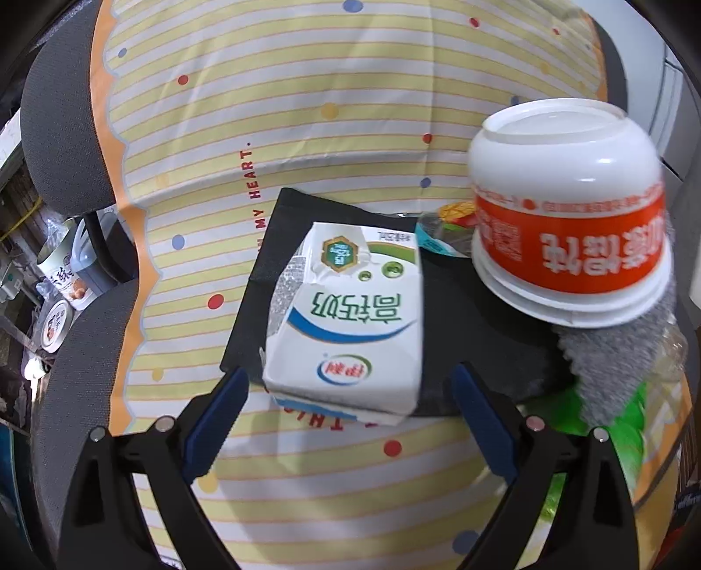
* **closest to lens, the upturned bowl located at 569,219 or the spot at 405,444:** the upturned bowl located at 569,219
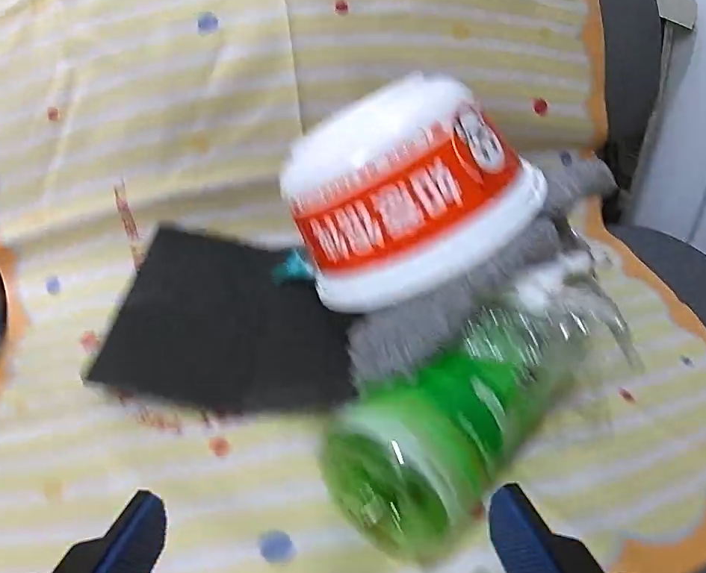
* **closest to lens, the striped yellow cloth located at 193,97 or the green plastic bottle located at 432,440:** the green plastic bottle
